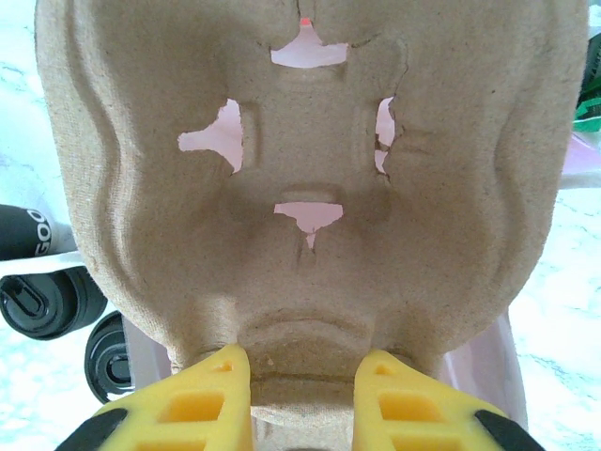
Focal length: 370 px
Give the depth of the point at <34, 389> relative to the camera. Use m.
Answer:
0.441
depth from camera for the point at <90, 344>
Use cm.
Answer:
29.4
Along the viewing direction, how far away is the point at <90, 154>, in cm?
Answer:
7.6
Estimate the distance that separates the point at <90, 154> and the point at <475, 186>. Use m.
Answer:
0.081
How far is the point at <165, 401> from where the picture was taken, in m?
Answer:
0.066
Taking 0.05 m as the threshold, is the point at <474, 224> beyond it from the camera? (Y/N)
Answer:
Y
